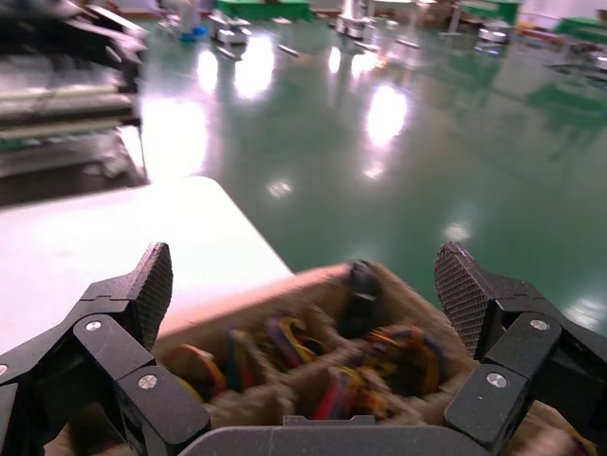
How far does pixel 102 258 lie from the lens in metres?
0.895

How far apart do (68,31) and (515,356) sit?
0.350 m

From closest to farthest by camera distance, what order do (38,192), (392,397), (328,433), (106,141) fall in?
(328,433) → (392,397) → (38,192) → (106,141)

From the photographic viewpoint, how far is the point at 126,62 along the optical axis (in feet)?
0.957

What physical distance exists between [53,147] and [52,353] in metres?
2.171

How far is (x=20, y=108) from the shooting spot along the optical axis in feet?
4.033

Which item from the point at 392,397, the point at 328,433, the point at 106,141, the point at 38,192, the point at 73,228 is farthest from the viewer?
the point at 106,141

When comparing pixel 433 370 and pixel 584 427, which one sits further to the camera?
pixel 433 370

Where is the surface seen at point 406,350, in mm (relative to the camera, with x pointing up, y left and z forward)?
(-130, -108, 445)

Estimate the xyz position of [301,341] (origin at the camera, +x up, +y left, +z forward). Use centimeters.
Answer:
(-12.9, 0.3, 46.9)

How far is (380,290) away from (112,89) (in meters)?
1.298

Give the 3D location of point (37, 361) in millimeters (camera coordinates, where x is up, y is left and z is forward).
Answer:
(-29, 57, 84)

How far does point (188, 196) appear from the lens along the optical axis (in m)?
1.150

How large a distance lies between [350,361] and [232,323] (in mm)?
129

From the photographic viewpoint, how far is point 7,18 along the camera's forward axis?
0.274m

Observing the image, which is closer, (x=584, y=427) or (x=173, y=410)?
(x=173, y=410)

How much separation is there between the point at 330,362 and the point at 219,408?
0.122 meters

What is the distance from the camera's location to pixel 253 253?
0.977 m

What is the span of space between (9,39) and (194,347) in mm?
307

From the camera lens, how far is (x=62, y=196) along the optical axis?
1607 millimetres

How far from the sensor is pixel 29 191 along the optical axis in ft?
5.263

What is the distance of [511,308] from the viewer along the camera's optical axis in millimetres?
110

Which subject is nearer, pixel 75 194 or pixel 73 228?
pixel 73 228
